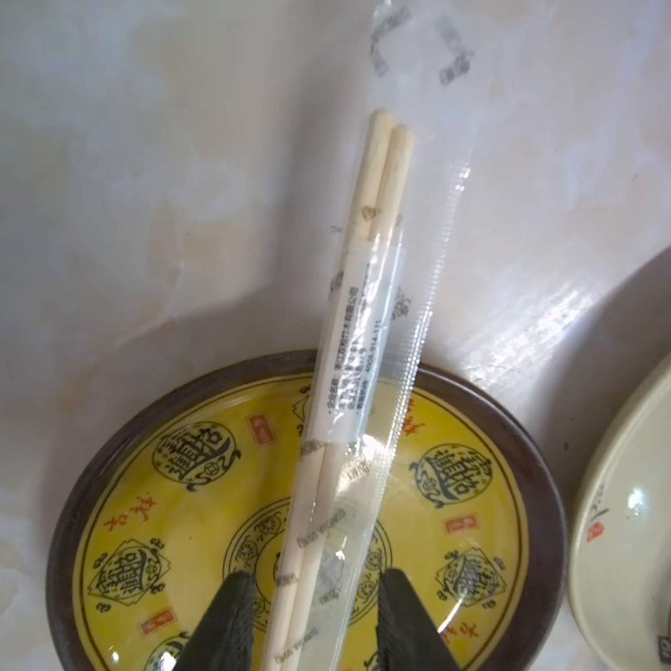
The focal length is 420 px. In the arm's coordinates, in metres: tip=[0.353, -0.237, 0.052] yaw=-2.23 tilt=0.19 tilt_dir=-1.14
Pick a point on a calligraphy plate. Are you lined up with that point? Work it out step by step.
Calligraphy plate: pixel (178, 504)
Spot straight below the gripper: (306, 550)
Error right in the image: about -0.036 m
Error up in the image: about 0.002 m
Image right, in the arm's axes = (cos(yaw), sin(yaw)) = (cos(-2.23), sin(-2.23)) = (-0.612, -0.790)
Image up, in the arm's axes = (-sin(yaw), cos(yaw)) = (0.790, -0.612)
Move = error right * image right + error up * image up = -0.036 * (-0.612, -0.790) + 0.002 * (0.790, -0.612) = (0.024, 0.027) m
Target = tip + move = (0.353, -0.237) + (0.024, 0.027) = (0.377, -0.210) m
Distance to move = sqrt(0.024^2 + 0.027^2) = 0.036 m
Lined up (within 0.02 m)? 0.036 >= 0.02, so no
